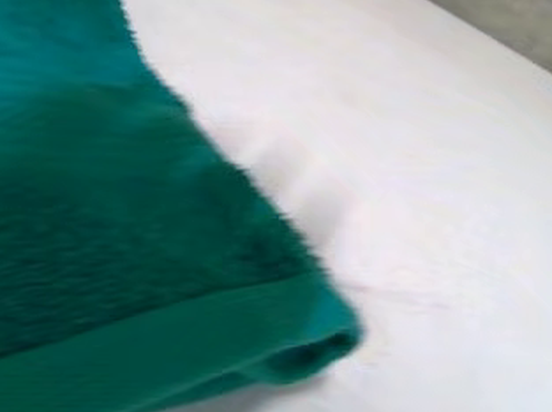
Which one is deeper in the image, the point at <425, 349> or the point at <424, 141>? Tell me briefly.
the point at <424, 141>
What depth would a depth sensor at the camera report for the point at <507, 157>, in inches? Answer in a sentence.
It's 16.9 inches away.
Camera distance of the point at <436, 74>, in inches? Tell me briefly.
Maybe 19.5 inches.
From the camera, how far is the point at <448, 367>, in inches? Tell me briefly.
9.6 inches or so.
